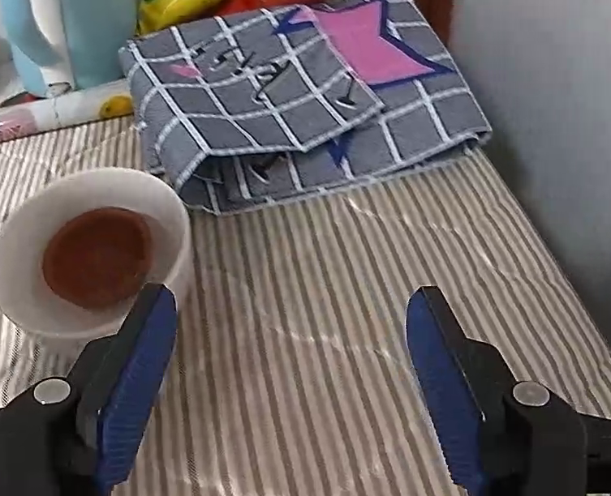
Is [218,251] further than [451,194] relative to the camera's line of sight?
No

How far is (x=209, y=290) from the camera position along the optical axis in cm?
31.3

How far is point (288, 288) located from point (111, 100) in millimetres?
248

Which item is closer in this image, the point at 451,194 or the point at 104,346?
the point at 104,346

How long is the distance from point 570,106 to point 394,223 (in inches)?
9.17

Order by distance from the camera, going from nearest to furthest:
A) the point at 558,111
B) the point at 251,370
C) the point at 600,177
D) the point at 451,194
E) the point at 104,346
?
the point at 104,346 < the point at 251,370 < the point at 451,194 < the point at 600,177 < the point at 558,111

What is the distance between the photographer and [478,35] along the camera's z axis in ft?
1.79

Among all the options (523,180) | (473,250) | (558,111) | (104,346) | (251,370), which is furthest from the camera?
(523,180)

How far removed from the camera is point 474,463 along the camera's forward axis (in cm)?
7.3

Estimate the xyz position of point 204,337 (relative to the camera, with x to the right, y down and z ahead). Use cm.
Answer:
(-5.9, 5.4, 29.1)

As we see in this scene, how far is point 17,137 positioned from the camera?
0.41 meters

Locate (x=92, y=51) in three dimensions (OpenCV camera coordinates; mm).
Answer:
(-206, -184, 422)

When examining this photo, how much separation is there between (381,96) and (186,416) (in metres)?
0.28

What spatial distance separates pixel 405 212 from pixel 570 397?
0.568 feet

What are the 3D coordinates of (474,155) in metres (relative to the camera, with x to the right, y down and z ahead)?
(0.139, -0.073, 0.390)

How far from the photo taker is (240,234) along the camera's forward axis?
34.0cm

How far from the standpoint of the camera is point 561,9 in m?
0.38

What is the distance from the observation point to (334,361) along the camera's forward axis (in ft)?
0.92

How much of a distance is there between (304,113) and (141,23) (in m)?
0.23

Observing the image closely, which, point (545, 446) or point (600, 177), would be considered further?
point (600, 177)

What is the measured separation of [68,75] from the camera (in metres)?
0.42

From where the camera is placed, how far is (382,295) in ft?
1.01

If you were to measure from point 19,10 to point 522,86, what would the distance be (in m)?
0.50
